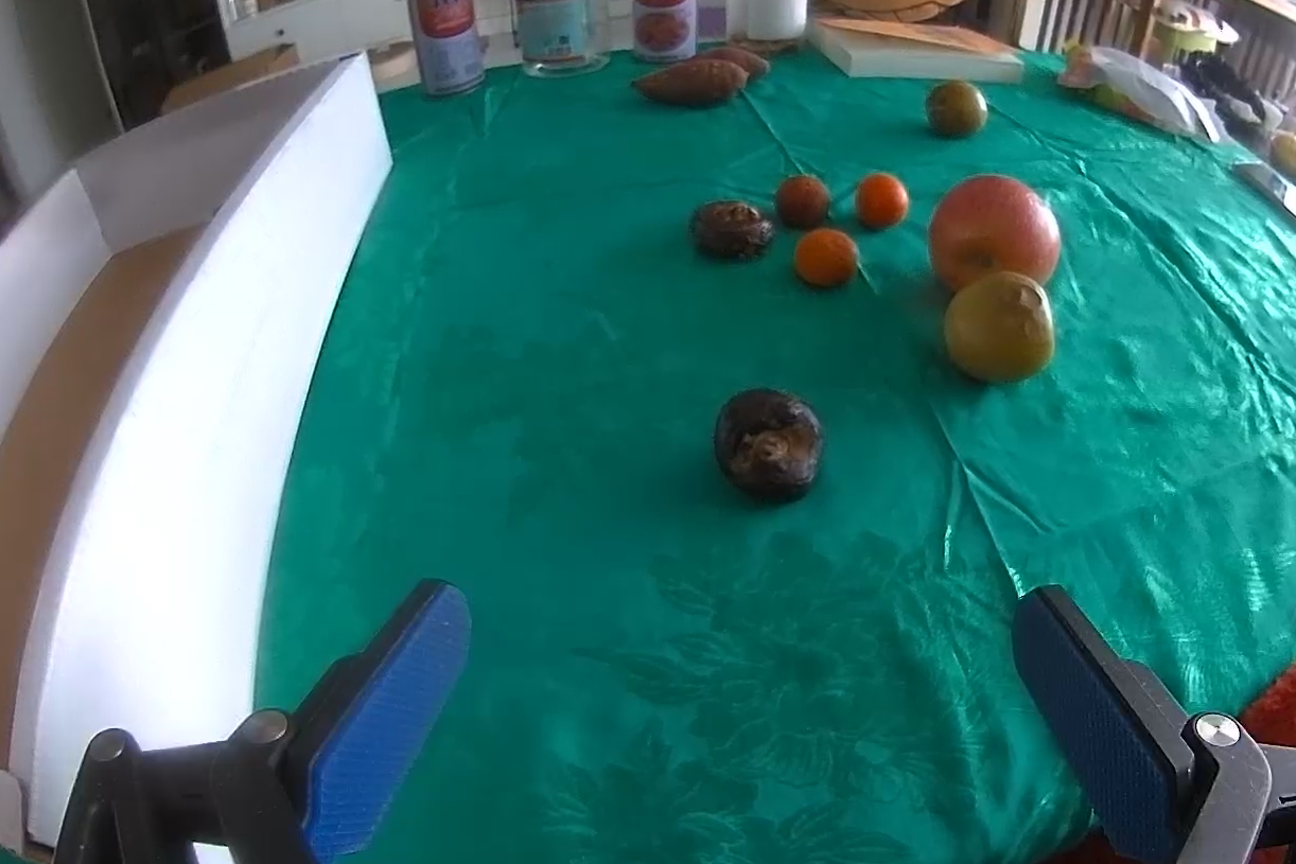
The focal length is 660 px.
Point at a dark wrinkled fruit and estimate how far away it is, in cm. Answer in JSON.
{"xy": [768, 444], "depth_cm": 23.3}
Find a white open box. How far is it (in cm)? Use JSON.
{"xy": [216, 293], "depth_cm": 19.4}
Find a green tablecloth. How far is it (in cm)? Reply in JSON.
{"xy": [641, 653], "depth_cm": 20.1}
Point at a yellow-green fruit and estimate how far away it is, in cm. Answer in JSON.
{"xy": [998, 324], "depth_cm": 26.3}
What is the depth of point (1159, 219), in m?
0.412
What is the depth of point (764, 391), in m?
0.243
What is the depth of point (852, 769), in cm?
17.5
